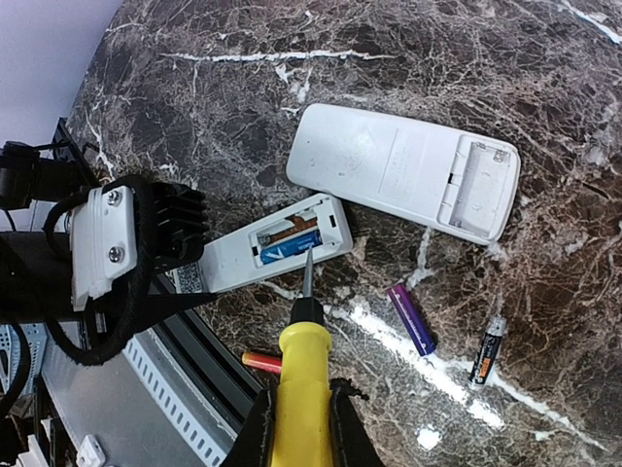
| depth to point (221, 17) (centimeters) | 27.7 |
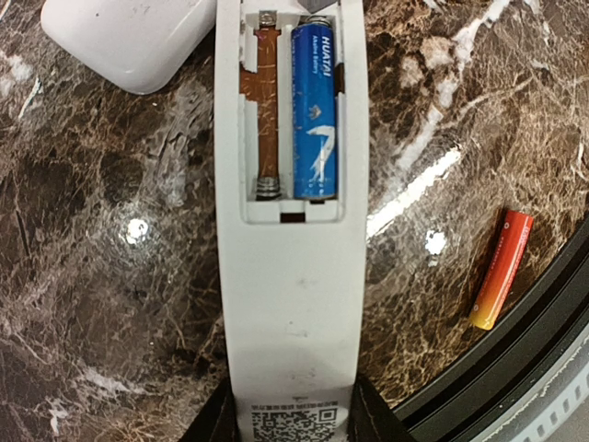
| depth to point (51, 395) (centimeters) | 9.9 |
